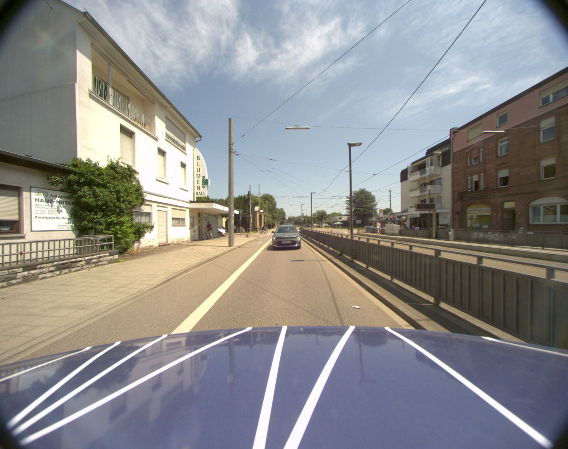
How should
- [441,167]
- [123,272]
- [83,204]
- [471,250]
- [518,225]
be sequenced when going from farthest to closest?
[441,167], [518,225], [471,250], [83,204], [123,272]

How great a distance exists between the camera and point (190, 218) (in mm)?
17514

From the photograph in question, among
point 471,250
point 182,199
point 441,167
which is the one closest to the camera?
point 471,250

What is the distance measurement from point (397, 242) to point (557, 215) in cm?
1312

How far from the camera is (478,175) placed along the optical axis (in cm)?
2422

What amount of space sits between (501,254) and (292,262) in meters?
11.3

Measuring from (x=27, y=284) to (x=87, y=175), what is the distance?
4.71 metres

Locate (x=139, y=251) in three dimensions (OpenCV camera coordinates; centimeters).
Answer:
(-842, 143, 1150)

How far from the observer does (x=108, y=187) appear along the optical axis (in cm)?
889

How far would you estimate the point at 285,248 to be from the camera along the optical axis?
12.0 metres

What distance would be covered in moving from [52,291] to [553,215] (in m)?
36.5

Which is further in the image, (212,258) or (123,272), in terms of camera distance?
(212,258)

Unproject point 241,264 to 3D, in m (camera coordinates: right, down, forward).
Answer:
(-1.92, 1.65, 8.72)

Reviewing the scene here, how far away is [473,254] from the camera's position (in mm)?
11825

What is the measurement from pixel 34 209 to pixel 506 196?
35.0 meters

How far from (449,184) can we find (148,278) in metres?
36.4

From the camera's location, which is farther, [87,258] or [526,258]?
[526,258]

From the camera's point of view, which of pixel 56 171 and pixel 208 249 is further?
pixel 208 249

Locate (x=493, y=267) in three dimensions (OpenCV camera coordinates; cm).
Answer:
(865, 169, 829)

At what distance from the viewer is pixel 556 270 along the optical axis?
7753 millimetres

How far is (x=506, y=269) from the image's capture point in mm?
7837

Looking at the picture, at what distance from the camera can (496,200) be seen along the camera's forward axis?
22.2 m

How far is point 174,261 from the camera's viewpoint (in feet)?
29.9
